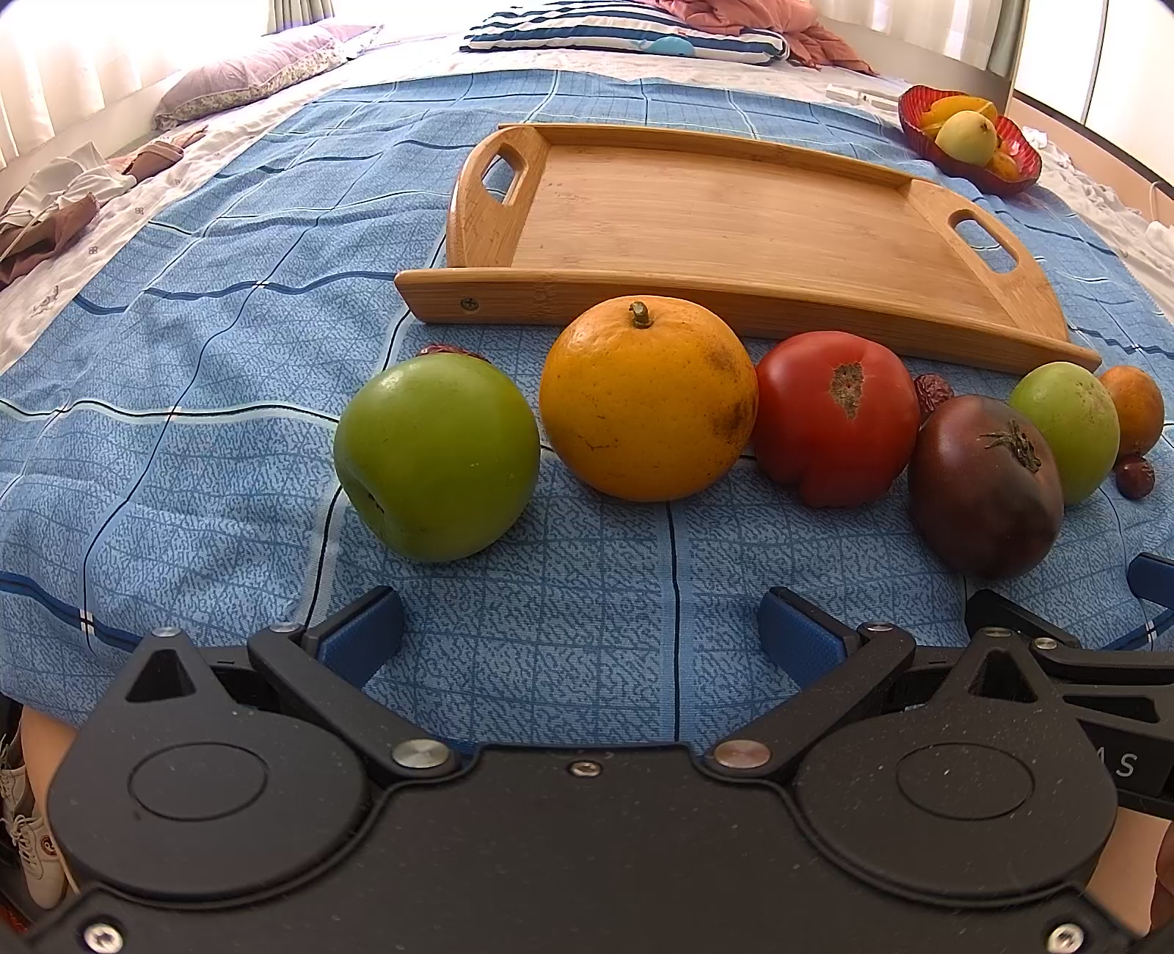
With the camera turned upside down around its lens axis, which side of the round green fruit at 438,439 would the dark brown fruit at 984,478 be on, left or right?
a: right b: left
Answer:
b: left
If this photo were mirrored top-to-bottom, would the dark brown fruit at 984,478 appear on the right or left of the big orange at 650,385?
a: right b: left
Answer:
a: right
To push the round green fruit at 438,439 away from the big orange at 650,385, which side of the round green fruit at 438,439 does my hand go on, left or right, from the camera's view?
a: left b: right
Answer:
b: right
